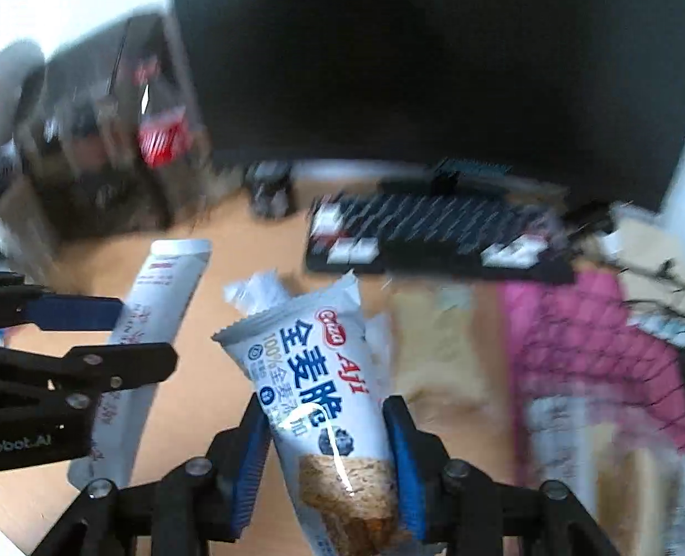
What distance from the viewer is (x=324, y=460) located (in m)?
0.092

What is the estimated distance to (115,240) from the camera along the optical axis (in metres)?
0.444

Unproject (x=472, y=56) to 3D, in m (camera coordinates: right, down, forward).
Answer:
(0.118, -0.200, 0.243)

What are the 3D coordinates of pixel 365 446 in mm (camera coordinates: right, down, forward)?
(7, 50, 92)

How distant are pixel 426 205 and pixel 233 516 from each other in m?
0.380

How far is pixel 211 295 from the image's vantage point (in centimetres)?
34.9

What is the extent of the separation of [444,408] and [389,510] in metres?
0.181

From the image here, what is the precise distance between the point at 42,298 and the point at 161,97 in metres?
0.314

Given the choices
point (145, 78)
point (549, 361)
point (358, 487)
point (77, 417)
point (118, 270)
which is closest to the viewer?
point (77, 417)

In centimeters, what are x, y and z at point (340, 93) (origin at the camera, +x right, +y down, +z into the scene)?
(0.1, -17.2, 28.5)

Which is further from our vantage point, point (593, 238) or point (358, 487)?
point (593, 238)

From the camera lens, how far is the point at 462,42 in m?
0.235

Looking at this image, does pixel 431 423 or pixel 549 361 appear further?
pixel 549 361

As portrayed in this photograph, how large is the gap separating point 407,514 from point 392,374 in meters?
0.190

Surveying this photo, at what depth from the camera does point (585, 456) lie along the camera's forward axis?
196 mm

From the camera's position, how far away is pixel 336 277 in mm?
356

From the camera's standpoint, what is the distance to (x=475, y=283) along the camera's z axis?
1.128 feet

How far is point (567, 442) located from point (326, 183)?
453 mm

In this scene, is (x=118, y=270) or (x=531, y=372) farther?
(x=118, y=270)

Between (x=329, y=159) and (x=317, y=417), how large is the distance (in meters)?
0.290

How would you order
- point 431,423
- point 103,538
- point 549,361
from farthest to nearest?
point 549,361
point 431,423
point 103,538

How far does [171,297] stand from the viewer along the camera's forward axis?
0.482 ft

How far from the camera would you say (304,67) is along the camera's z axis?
0.267 metres
